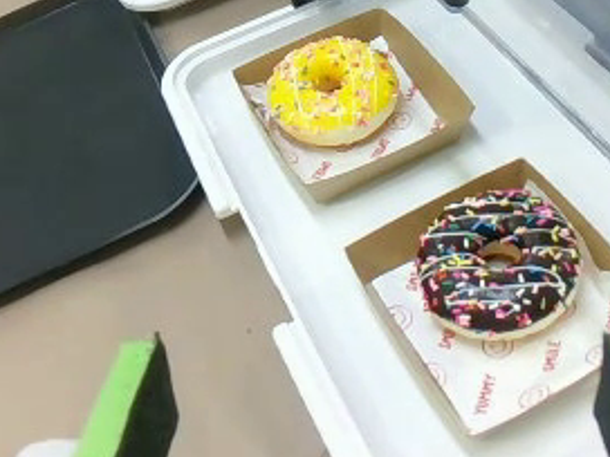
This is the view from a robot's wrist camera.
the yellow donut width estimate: 0.092 m.
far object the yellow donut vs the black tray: The black tray.
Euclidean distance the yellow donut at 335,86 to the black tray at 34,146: 0.286 m.
